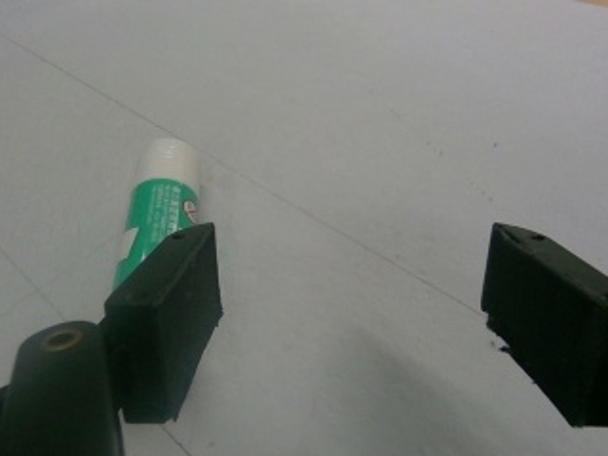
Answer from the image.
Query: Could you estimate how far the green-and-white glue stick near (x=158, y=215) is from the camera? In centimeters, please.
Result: roughly 14.5 centimeters
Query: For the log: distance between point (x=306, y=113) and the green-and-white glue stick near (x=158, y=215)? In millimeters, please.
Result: roughly 114 millimeters
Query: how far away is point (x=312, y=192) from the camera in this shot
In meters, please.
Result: roughly 0.187 meters
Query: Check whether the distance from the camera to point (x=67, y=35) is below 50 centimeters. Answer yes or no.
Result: yes
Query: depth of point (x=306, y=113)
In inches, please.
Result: roughly 8.9 inches
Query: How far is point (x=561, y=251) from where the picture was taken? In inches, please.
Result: roughly 3.2 inches
